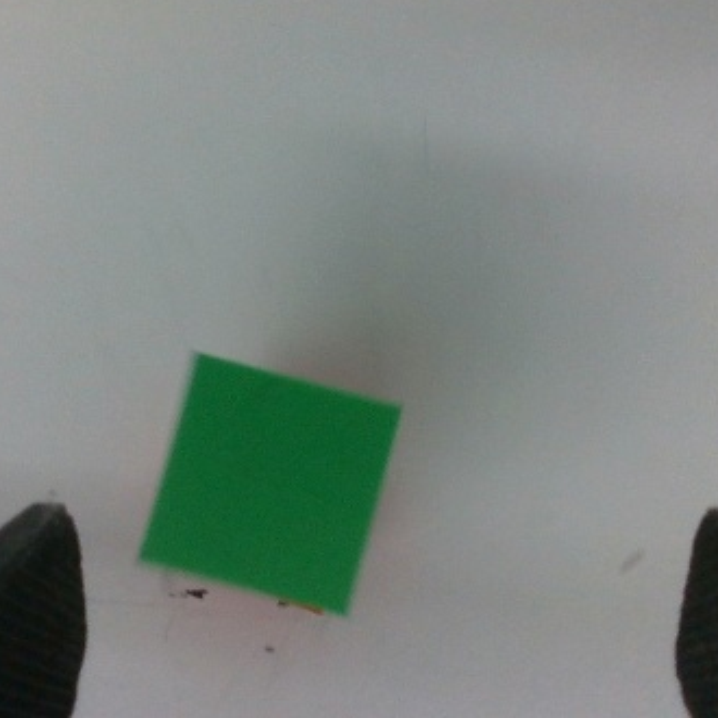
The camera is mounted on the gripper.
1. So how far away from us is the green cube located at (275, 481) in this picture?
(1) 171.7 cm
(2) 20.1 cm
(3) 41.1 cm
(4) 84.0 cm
(2)
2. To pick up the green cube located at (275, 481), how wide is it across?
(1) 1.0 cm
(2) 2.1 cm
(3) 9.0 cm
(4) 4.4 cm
(4)
